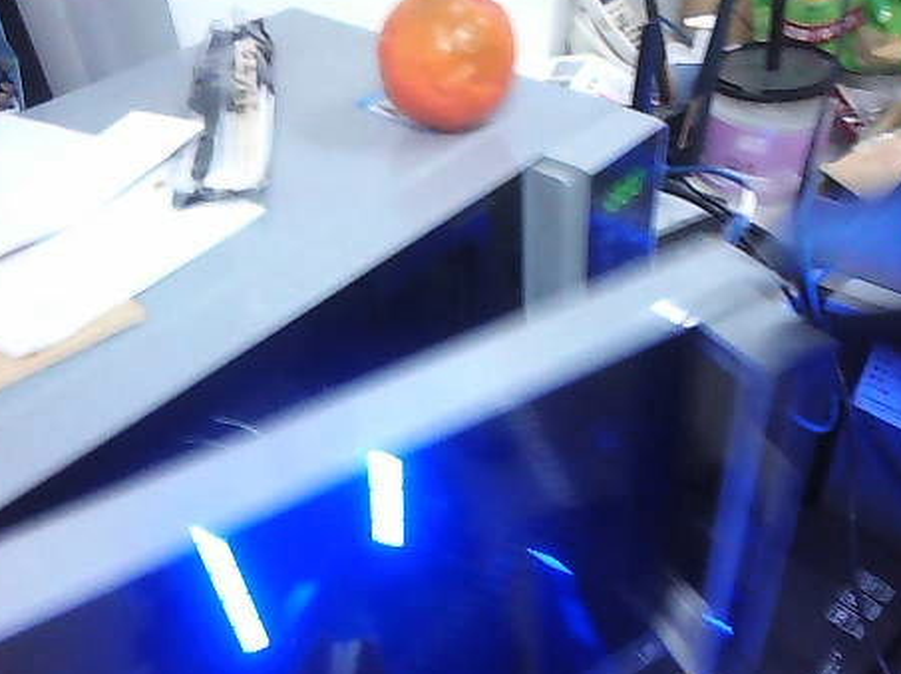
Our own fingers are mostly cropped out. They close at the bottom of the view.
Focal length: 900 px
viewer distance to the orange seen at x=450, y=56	18.0 in
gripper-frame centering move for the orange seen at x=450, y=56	right by 0.6 in, then down by 1.5 in
